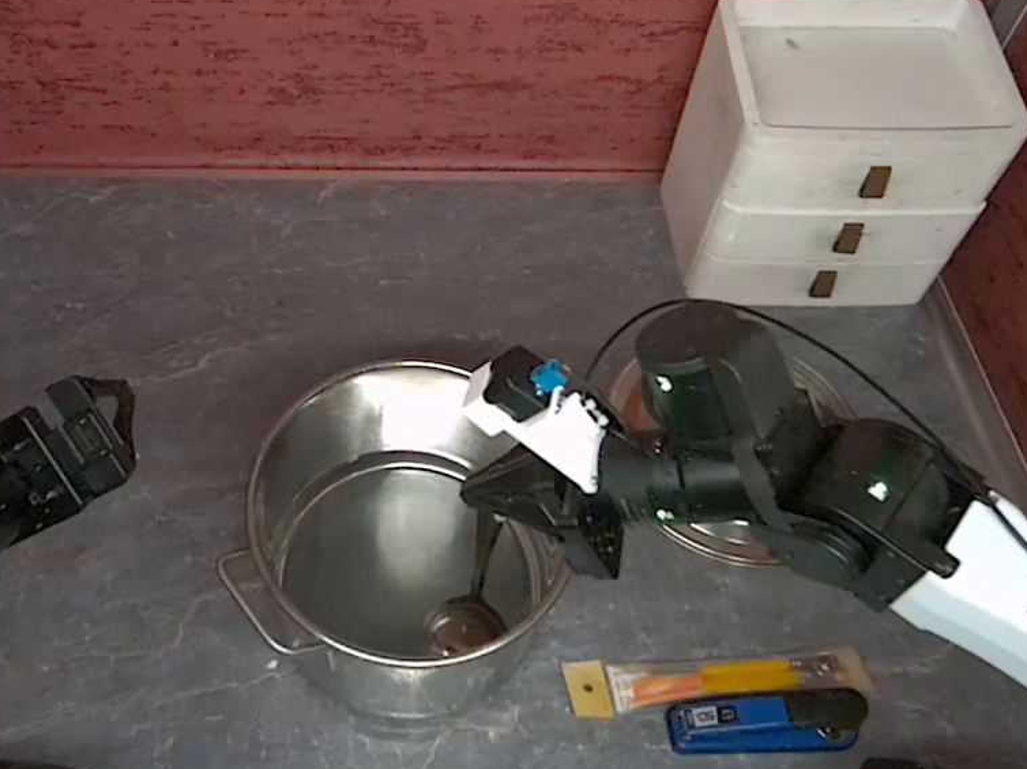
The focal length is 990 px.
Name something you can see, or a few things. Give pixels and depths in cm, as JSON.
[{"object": "long metal spoon", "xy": [172, 585], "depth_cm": 90.5}, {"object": "orange packaged tool", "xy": [597, 692], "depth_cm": 83.5}, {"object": "blue box cutter", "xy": [789, 719], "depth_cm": 78.9}, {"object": "white three-drawer box", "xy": [808, 189], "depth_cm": 98.9}]
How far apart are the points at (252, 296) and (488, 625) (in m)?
0.474
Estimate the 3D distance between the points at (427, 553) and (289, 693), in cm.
17.4
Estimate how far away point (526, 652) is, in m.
0.848
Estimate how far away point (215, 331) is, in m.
1.079
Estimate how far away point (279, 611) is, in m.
0.715
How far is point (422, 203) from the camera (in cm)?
120.9
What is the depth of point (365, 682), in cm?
82.7
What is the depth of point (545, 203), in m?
1.210
